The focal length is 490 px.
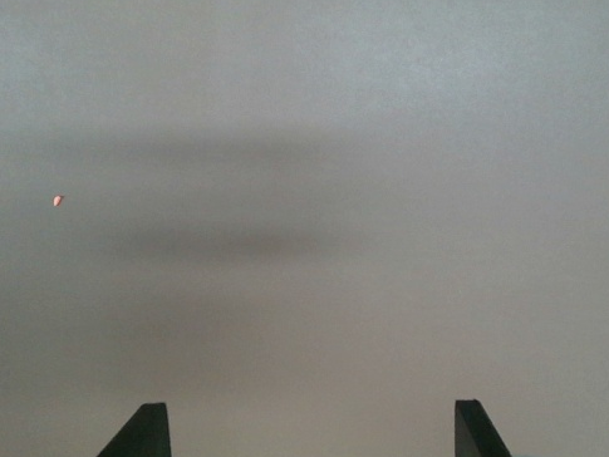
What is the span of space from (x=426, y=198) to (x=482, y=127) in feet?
0.32

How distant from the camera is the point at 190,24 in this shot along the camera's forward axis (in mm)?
514

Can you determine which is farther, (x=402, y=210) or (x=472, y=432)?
(x=402, y=210)

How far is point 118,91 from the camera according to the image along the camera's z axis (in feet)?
1.76

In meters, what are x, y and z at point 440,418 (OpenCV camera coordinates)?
(0.174, 0.244, 0.607)

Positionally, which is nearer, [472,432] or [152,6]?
[472,432]

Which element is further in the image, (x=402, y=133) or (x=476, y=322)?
(x=476, y=322)

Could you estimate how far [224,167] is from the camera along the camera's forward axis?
0.55 metres

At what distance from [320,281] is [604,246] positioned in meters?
0.33

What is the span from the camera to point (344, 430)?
62.2cm

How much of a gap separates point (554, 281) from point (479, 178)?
6.18 inches

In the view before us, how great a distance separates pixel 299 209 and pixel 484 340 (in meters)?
0.28

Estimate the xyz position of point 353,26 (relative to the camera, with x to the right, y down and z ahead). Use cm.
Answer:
(5.1, -20.9, 50.0)

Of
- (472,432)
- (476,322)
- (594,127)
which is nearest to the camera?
(472,432)

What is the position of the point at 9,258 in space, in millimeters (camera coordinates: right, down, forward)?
(-346, 35, 599)

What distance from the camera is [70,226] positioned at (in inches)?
22.94

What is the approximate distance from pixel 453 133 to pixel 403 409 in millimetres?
349

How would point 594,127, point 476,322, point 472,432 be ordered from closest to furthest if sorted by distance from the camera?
1. point 472,432
2. point 594,127
3. point 476,322

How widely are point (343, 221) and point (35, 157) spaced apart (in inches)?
13.81

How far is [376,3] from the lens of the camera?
19.38 inches

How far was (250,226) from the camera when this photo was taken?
0.56 metres

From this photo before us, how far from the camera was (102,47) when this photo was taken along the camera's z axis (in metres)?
0.53

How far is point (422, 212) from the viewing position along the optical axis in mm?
543
